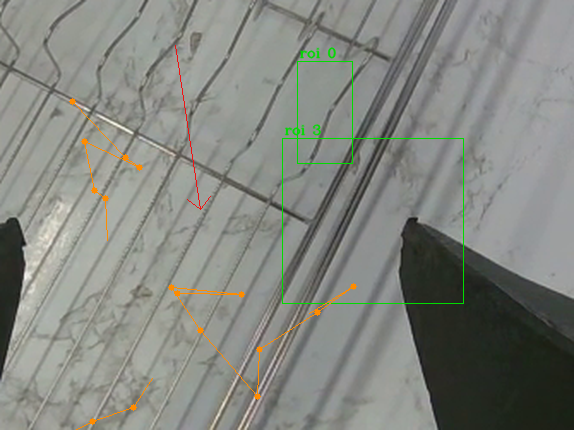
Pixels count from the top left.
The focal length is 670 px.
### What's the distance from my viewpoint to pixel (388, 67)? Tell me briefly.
About 0.421m from the camera.

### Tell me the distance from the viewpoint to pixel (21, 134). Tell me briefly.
Around 0.414m.

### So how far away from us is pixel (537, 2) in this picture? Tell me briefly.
0.426m from the camera.

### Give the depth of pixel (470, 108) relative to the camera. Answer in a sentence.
The camera is 0.418m from pixel (470, 108).

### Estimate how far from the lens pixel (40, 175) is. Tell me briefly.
Somewhere near 0.412m.

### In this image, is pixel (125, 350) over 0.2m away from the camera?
yes

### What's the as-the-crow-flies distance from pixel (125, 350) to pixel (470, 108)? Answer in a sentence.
That's roughly 0.254m.

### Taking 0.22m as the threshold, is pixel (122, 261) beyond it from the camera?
yes

